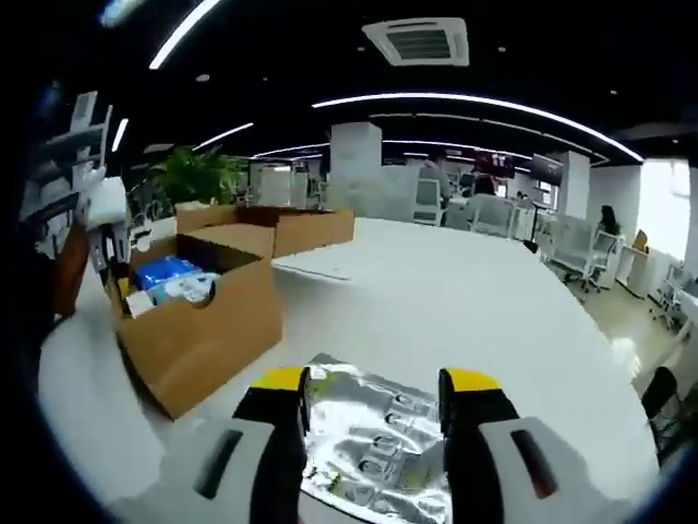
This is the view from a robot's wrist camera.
Q: Is the surface at (292, 293) in excess of 20 centimeters from the lens? (yes/no)
A: yes
Q: Is the surface at (491, 198) in excess of 400 centimeters from the lens? (yes/no)
A: no
Q: Is the surface at (358, 431) in excess of 30 centimeters from the lens? (yes/no)
A: no
Q: Is the surface at (481, 335) in excess of 10 centimeters from the lens? (yes/no)
A: yes
Q: Is the surface at (489, 249) in excess of 100 centimeters from the lens? (yes/no)
A: no
Q: Is the surface at (207, 413) in excess of 8 centimeters from the lens? (yes/no)
A: yes
